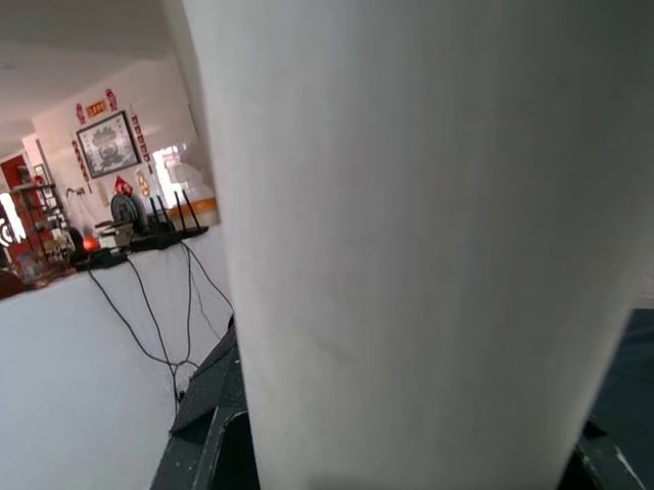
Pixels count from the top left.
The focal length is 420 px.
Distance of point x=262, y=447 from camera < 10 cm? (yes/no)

Yes.

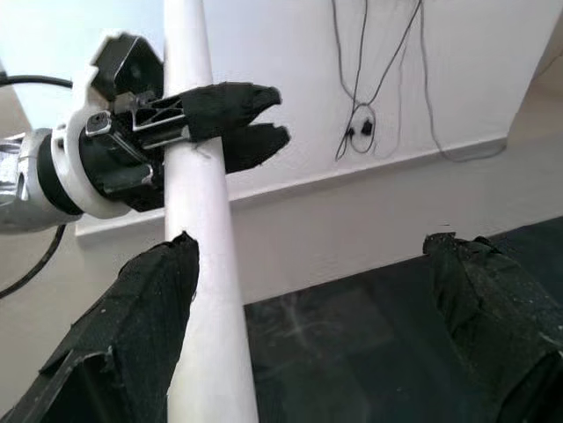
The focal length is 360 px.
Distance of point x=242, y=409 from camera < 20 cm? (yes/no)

Yes.

